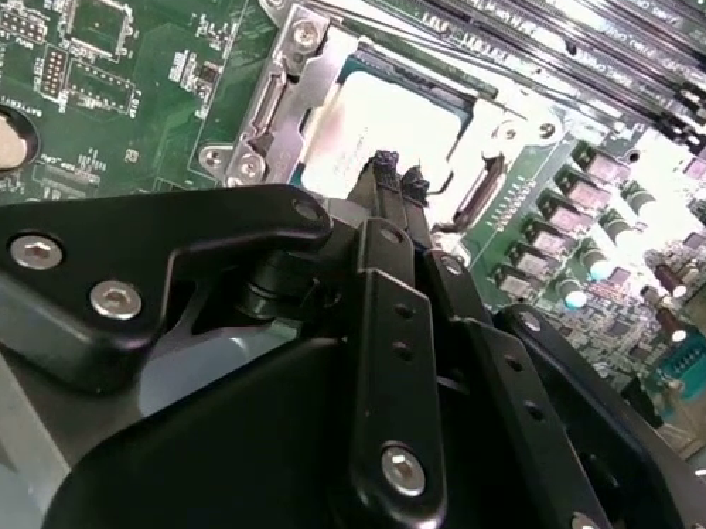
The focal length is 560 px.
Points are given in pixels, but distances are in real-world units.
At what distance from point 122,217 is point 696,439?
0.231m

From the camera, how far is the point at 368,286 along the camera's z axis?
95 mm

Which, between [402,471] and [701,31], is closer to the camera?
[402,471]

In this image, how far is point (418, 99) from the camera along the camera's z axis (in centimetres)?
16.6

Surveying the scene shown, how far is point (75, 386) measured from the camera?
70 millimetres

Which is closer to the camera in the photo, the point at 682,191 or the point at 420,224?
the point at 420,224

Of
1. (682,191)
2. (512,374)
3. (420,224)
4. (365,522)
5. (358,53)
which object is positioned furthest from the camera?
(682,191)

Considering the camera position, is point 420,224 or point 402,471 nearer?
point 402,471

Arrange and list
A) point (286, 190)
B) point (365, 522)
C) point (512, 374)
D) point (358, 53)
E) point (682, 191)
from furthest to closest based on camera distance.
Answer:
point (682, 191) → point (358, 53) → point (286, 190) → point (512, 374) → point (365, 522)

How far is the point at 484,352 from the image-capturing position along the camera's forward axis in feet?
0.310

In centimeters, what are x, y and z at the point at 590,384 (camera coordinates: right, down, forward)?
(4.5, 2.2, 10.8)

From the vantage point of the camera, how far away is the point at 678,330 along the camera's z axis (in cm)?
21.1

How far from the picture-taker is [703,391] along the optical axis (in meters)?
0.226

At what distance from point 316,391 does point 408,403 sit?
0.044 feet

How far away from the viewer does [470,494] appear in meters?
0.075

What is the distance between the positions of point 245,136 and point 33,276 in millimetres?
117

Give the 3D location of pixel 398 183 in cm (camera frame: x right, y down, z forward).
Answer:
(1.2, -2.2, 15.4)

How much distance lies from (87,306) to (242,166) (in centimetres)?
12.0

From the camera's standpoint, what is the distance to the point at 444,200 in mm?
186

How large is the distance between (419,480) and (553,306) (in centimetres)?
17.1

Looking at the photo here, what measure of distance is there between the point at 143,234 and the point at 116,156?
0.118 metres

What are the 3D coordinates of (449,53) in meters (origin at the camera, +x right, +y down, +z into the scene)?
(0.029, -0.063, 0.164)

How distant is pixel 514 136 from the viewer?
0.175 m
